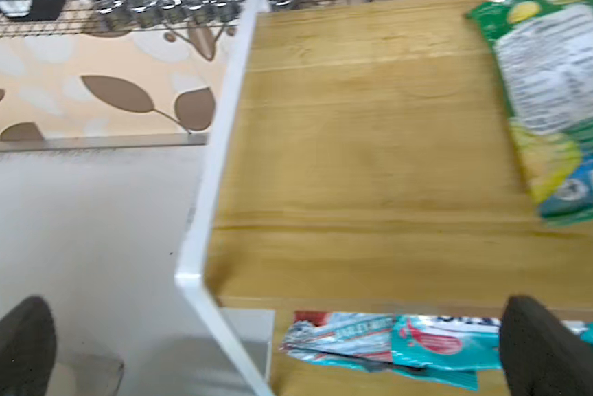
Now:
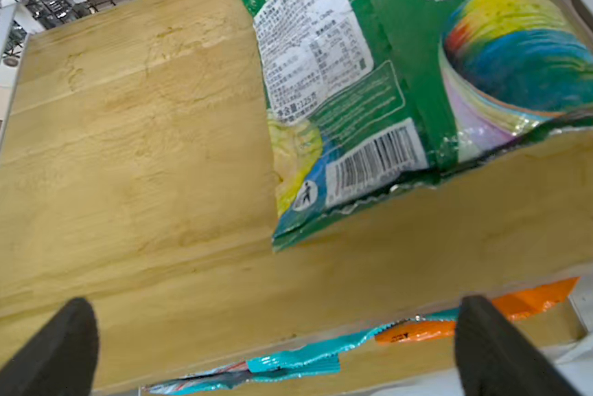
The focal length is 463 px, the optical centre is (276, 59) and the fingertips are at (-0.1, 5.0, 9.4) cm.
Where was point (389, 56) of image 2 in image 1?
out of view
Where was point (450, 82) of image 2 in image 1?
out of view
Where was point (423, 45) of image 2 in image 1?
out of view
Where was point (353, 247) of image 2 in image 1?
out of view
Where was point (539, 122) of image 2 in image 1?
out of view
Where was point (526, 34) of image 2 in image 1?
out of view
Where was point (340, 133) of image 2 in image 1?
out of view
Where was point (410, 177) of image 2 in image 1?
out of view
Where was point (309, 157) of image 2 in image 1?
[568, 162]
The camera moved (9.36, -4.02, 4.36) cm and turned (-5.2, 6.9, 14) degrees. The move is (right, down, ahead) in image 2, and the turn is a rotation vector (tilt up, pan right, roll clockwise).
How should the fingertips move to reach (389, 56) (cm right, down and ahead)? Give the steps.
In image 1: out of view, so can't triangulate
Depth by eye ≈ 16.8 cm
Right of the camera = (x - centre x) * depth / focal length = (389 - 276) * 16.8 / 463 = 4.1 cm
Down from the camera = (y - centre y) * depth / focal length = (56 - 59) * 16.8 / 463 = -0.1 cm
From the fingertips = (right, down, depth) - fingertips = (4.1, -0.1, 16.8) - (-0.1, 5.0, 9.4) = (4.2, -5.1, 7.4) cm
Is that point where the fingertips would close? no
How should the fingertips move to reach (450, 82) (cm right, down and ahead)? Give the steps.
In image 1: out of view, so can't triangulate
Depth by eye ≈ 15.2 cm
Right of the camera = (x - centre x) * depth / focal length = (450 - 276) * 15.2 / 463 = 5.7 cm
Down from the camera = (y - centre y) * depth / focal length = (82 - 59) * 15.2 / 463 = 0.8 cm
From the fingertips = (right, down, depth) - fingertips = (5.7, 0.8, 15.2) - (-0.1, 5.0, 9.4) = (5.8, -4.2, 5.8) cm
Is that point where the fingertips would close? no
